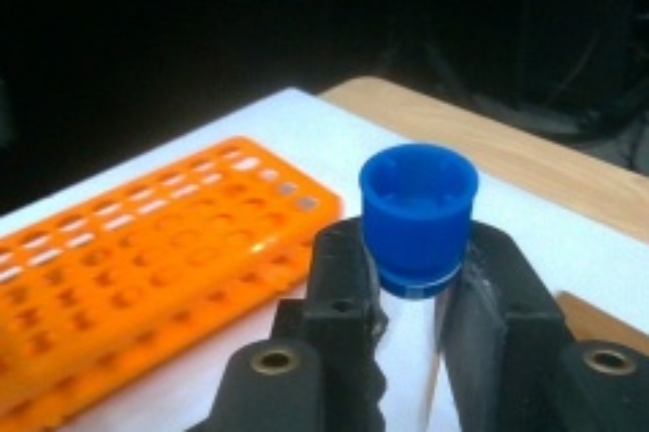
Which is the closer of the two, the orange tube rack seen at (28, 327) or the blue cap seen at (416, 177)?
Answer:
The blue cap.
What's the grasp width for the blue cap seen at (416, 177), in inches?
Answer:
Around 0.5 inches.
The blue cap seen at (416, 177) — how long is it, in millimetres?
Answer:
Around 20 millimetres.
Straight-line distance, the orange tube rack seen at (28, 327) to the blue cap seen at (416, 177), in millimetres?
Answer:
Around 295 millimetres.
